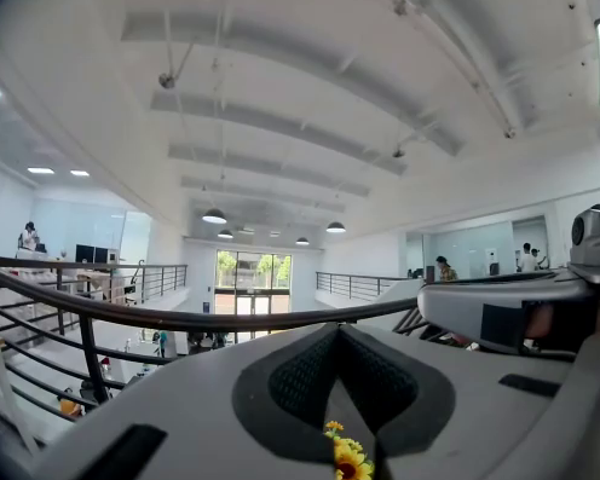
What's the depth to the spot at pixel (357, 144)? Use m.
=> 2.803 meters
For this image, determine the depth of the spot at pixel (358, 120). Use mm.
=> 2311 millimeters
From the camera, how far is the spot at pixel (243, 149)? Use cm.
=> 328.5 centimeters
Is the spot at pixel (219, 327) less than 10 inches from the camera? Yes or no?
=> no
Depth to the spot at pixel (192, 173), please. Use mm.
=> 3963 millimeters
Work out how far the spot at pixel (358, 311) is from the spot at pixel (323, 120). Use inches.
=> 106.0 inches
